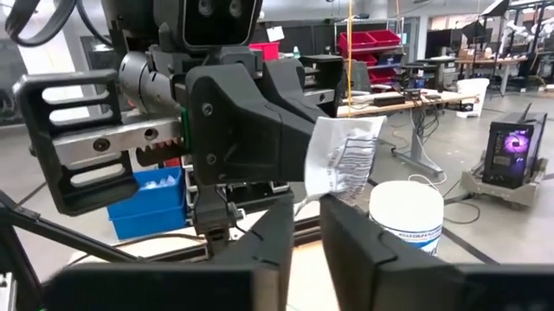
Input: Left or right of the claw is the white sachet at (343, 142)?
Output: Right.
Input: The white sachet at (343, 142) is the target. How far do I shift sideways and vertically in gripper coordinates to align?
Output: Right: 0.5 inches, then up: 0.9 inches.
